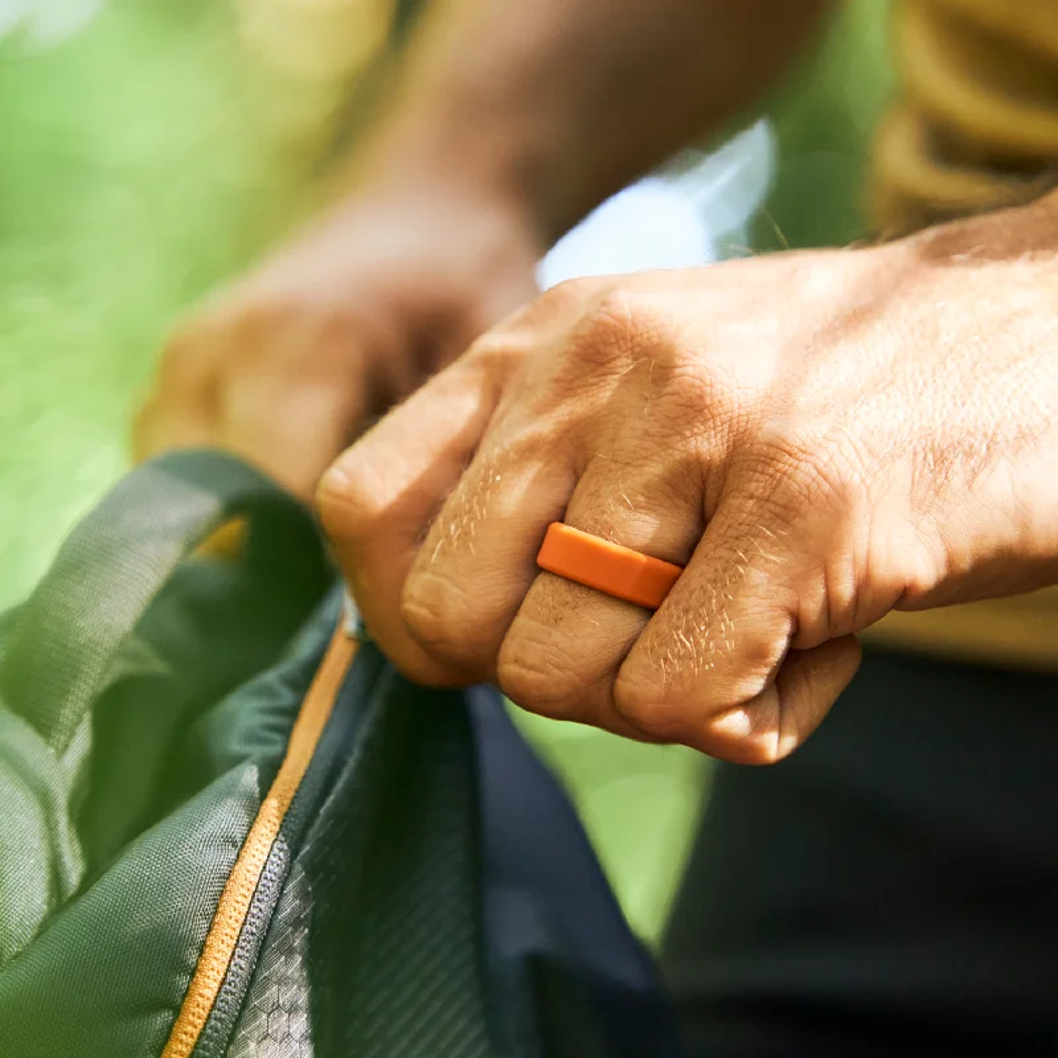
**Question:** How far from the camera would you say the orange silicone ring at (607, 566) is?
(A) 5.6 in
(B) 8.4 in
(C) 19.1 in
(D) 12.7 in
**Answer:** (B)

**Question:** Tell me the distance from the viewpoint to the surface at (702, 360).
(A) 4.1 in
(B) 18.1 in
(C) 2.0 in
(D) 8.6 in
**Answer:** (D)

**Question:** Depth reading at the surface at (882, 495)?
(A) 1.5 in
(B) 8.2 in
(C) 4.6 in
(D) 2.6 in
**Answer:** (B)

**Question:** What's the camera's distance to the surface at (898, 385)?
(A) 14.3 in
(B) 8.5 in
**Answer:** (B)

**Question:** Estimate the camera's range to the surface at (261, 823).
(A) 9.0 in
(B) 5.3 in
**Answer:** (A)

